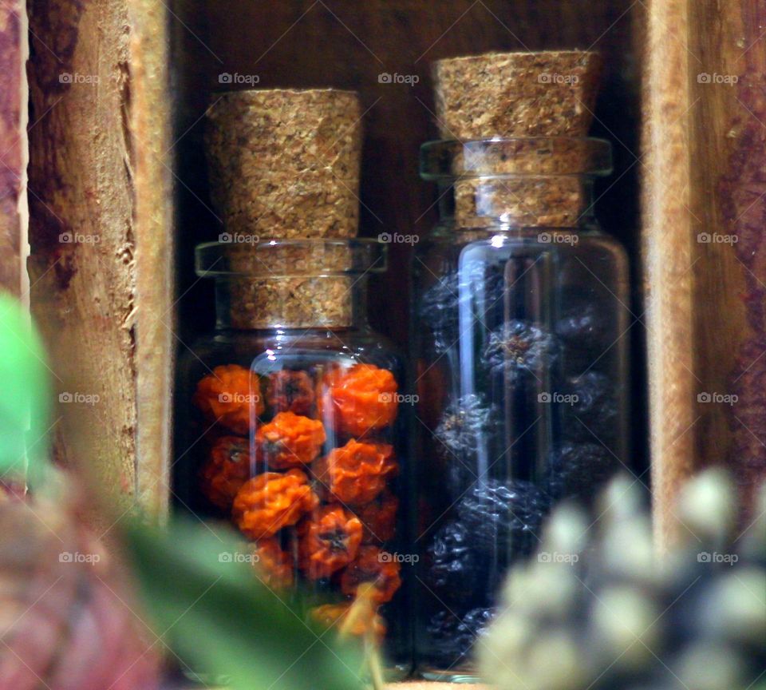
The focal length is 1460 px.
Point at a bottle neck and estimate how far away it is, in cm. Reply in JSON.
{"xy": [519, 200], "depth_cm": 14.8}
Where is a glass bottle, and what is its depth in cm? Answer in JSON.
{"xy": [507, 370], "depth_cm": 14.7}
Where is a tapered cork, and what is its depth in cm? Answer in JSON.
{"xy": [519, 115], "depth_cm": 14.7}
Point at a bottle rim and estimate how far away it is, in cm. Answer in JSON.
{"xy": [289, 258], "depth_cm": 14.6}
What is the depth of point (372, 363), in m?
0.147
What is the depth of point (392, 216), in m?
0.163
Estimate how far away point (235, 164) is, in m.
0.147
